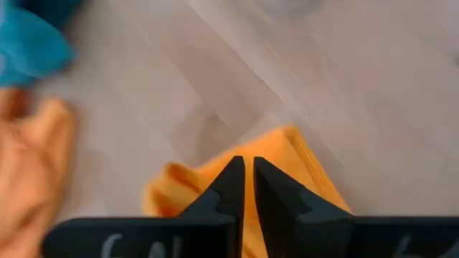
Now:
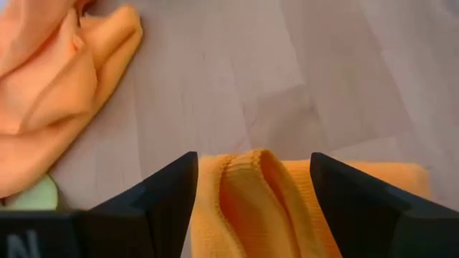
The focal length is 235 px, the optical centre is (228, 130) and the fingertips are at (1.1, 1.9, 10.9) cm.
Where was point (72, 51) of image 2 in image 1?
[17, 157]
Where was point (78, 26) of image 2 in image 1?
[18, 134]
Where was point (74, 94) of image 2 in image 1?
[31, 190]
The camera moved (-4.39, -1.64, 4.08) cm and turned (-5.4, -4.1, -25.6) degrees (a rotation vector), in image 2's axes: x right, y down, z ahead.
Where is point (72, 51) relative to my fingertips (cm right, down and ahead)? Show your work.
Same point in image 1: (17, 157)
Lens distortion: small
Corrected for the turn = (17, 157) rotated by (5.4, 4.1, 25.6) degrees = (56, 49)
Parallax in x = 56 − 72 = -16 px
Pixels from centre = 56 − 228 = -172 px
Depth = (focal length × move right − pixels from centre × move ahead) ÷ parallax = (235 × (-4.39) − (-172) × 4.08) ÷ (-16) = (-1031.65 − (-701.76)) ÷ (-16) = -329.89 ÷ (-16) = 20.6 cm
Right of the camera ≈ -13.9 cm
Down from the camera ≈ -6.9 cm
From the fingertips = (right, down, depth) − fingertips = (-13.9, -6.9, 20.6) − (1.1, 1.9, 10.9) = (-15.0, -8.8, 9.7) cm
Is that point where the fingertips would close? no
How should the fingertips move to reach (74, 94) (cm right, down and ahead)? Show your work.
Same point in image 1: (31, 190)
Lens distortion: small
Corrected for the turn = (31, 190) rotated by (5.4, 4.1, 25.6) degrees = (57, 83)
Parallax in x = 57 − 74 = -17 px
Pixels from centre = 57 − 228 = -171 px
Depth = (focal length × move right − pixels from centre × move ahead) ÷ parallax = (235 × (-4.39) − (-171) × 4.08) ÷ (-17) = (-1031.65 − (-697.68)) ÷ (-17) = -333.97 ÷ (-17) = 19.6 cm
Right of the camera ≈ -13.1 cm
Down from the camera ≈ -3.0 cm
From the fingertips = (right, down, depth) − fingertips = (-13.1, -3.0, 19.6) − (1.1, 1.9, 10.9) = (-14.2, -4.9, 8.7) cm
Is that point where the fingertips would close? no
